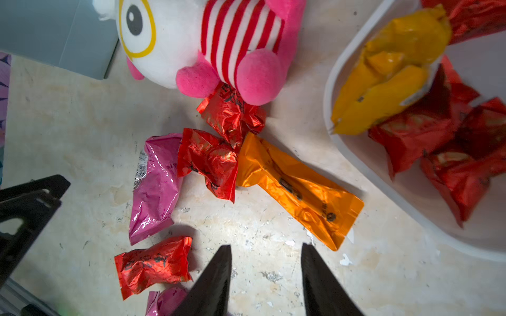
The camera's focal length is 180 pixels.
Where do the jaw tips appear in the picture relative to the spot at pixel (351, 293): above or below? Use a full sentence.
In the picture, the jaw tips are above the spot at pixel (351, 293).
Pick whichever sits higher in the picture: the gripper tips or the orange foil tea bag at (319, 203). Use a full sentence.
In the picture, the orange foil tea bag at (319, 203) appears higher than the gripper tips.
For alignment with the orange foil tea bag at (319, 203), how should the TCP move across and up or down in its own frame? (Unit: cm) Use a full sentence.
To line the gripper up with the orange foil tea bag at (319, 203) in its own frame, it should move 6.0 cm right and 2.9 cm down.
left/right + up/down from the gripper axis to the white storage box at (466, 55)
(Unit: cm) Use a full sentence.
To line the gripper up with the white storage box, it should move 18.0 cm right and 9.2 cm up.
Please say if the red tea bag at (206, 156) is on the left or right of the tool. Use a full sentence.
Measured against the claw, the red tea bag at (206, 156) lies left.
